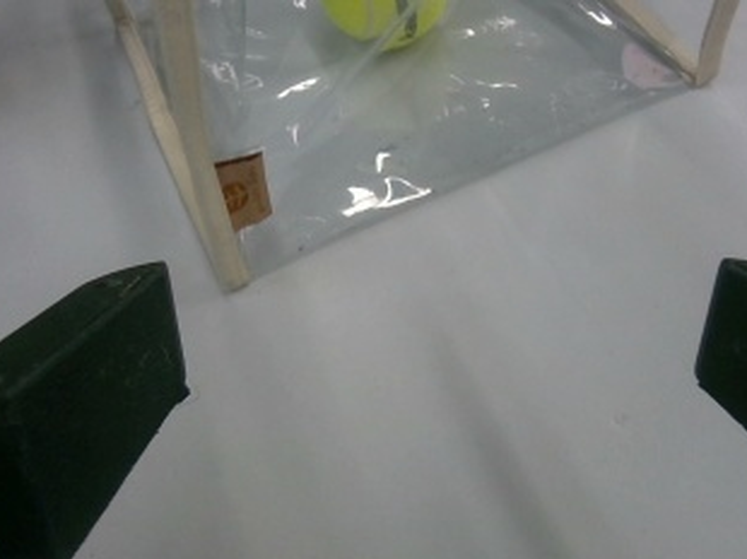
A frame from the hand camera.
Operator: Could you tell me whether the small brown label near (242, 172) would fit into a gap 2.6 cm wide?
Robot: Yes.
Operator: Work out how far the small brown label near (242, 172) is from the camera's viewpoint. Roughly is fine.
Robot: ~18 cm.
